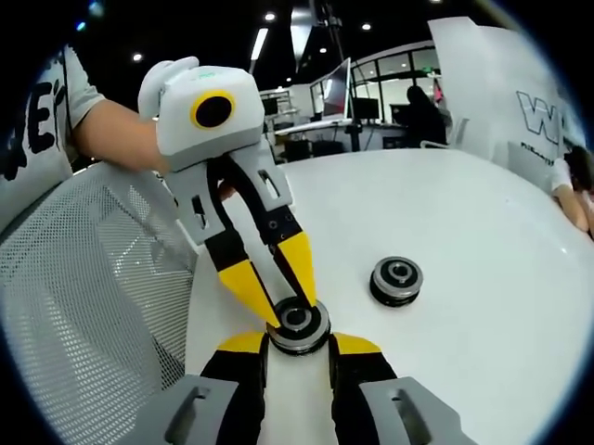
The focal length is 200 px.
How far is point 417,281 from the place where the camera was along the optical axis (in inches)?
5.02

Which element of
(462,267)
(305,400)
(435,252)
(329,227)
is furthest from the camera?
(329,227)

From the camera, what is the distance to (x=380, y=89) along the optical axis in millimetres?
2816

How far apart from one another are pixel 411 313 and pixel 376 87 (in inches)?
172.62

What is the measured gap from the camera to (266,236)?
12.8 cm

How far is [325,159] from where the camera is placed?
0.553 m

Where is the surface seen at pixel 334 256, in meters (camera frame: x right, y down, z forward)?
(0.036, 0.021, 0.193)

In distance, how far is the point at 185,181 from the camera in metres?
0.107

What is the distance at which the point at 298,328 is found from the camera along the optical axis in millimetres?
112

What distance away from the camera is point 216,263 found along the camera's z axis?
11.0cm

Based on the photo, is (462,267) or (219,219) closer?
(219,219)

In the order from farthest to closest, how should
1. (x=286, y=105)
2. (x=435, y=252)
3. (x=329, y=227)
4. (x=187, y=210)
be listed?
(x=286, y=105), (x=329, y=227), (x=435, y=252), (x=187, y=210)

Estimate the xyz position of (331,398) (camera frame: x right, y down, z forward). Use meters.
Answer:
(0.020, 0.097, 0.086)

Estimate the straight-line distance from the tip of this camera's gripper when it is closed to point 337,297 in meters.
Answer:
0.039

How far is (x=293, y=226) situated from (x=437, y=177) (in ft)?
1.405

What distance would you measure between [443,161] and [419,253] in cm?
53.9

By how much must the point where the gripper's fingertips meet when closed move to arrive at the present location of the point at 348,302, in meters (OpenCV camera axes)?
(0.035, -0.009, 0.019)

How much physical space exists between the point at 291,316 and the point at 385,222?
17.5cm

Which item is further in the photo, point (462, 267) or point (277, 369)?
point (462, 267)

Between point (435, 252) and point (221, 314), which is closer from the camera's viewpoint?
point (221, 314)

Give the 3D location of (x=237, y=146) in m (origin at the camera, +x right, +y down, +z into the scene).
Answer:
(-0.039, -0.056, 0.111)

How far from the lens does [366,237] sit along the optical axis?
0.211m

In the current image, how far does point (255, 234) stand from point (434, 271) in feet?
0.693

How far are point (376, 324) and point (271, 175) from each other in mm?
129

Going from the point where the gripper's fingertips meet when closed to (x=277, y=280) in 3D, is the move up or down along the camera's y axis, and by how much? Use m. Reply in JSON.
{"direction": "up", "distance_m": 0.021}

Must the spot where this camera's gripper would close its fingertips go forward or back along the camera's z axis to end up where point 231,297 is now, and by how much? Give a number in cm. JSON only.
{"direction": "forward", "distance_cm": 3.8}

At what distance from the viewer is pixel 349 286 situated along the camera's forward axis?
0.522 feet
